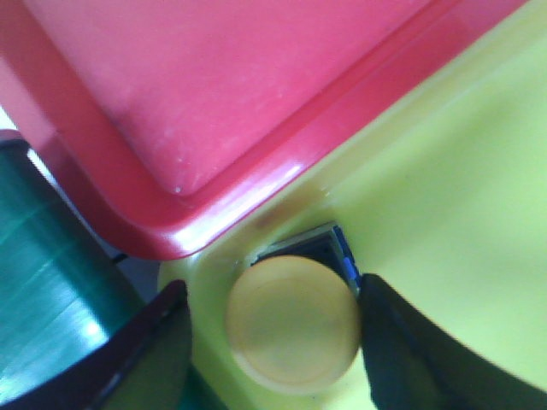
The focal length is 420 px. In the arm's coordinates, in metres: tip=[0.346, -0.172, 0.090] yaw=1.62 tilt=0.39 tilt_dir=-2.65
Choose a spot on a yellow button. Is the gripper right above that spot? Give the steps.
Yellow button: at (293, 329)
Spot straight below the gripper: (281, 310)
Offset right in the picture ≈ 0.003 m
Offset up in the picture ≈ -0.004 m
Picture right, in the arm's axes = (cos(yaw), sin(yaw)) = (cos(1.62), sin(1.62)) = (-0.049, 0.999)
Picture up, in the arm's axes = (-sin(yaw), cos(yaw)) = (-0.999, -0.049)
Move = offset right × picture right + offset up × picture up = 0.003 × (-0.049, 0.999) + (-0.004) × (-0.999, -0.049) = (0.004, 0.003) m
Target = tip + move = (0.346, -0.172) + (0.004, 0.003) = (0.350, -0.169) m
Length of the move = √(0.004² + 0.003²) = 0.005 m
Lined up (within 0.02 m)? 0.005 < 0.02, so yes
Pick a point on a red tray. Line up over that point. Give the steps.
Red tray: at (172, 113)
Spot straight below the gripper: (281, 310)
Offset right in the picture ≈ -0.062 m
Offset up in the picture ≈ 0.070 m
Picture right, in the arm's axes = (cos(yaw), sin(yaw)) = (cos(1.62), sin(1.62)) = (-0.049, 0.999)
Picture up, in the arm's axes = (-sin(yaw), cos(yaw)) = (-0.999, -0.049)
Move = offset right × picture right + offset up × picture up = -0.062 × (-0.049, 0.999) + 0.070 × (-0.999, -0.049) = (-0.067, -0.065) m
Target = tip + move = (0.346, -0.172) + (-0.067, -0.065) = (0.279, -0.237) m
Length of the move = √((-0.067)² + (-0.065)²) = 0.093 m
Lined up already (within 0.02 m)? 0.093 ≥ 0.02, so no
